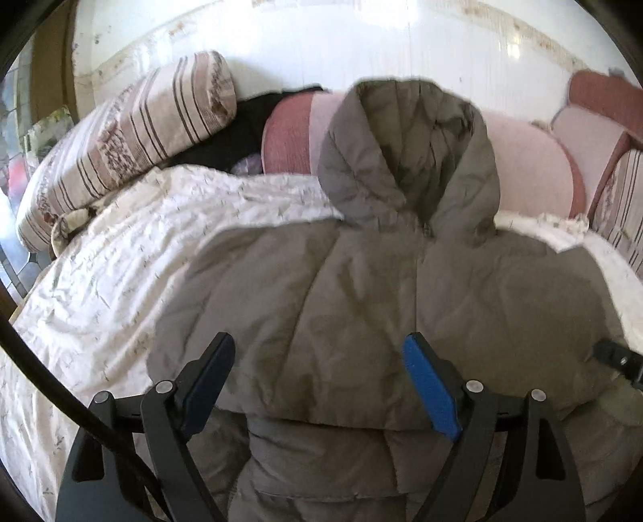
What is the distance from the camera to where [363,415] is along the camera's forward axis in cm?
10.1

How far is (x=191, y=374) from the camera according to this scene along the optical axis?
0.247 feet

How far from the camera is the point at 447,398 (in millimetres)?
66

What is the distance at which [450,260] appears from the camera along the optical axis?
182 millimetres

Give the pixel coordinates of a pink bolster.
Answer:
[530,172]

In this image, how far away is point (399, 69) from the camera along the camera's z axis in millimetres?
485

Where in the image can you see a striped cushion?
(622, 217)

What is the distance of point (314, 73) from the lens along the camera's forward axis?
1.709ft

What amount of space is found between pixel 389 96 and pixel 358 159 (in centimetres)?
12.7

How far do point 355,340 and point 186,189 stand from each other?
0.45 meters

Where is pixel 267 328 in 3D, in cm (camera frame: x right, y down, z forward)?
(-3.0, 3.4, 13.6)

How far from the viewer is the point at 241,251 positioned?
8.21 inches

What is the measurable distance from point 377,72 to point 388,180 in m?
0.48

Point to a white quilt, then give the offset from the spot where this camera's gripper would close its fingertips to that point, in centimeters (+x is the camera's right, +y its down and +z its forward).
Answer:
(120,281), offset (-28.2, -1.7, 13.4)

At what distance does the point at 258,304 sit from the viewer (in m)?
0.15

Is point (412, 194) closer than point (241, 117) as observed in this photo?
Yes

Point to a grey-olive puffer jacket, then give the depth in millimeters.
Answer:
[361,281], 167 millimeters

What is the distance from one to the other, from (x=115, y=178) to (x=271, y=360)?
0.55 meters

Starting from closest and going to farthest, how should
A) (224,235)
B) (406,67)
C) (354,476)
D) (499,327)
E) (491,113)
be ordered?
(354,476) → (499,327) → (224,235) → (491,113) → (406,67)

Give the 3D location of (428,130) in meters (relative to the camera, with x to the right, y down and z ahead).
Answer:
(0.175, -0.225, 0.328)

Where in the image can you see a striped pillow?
(120, 148)

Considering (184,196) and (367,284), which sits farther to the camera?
(184,196)
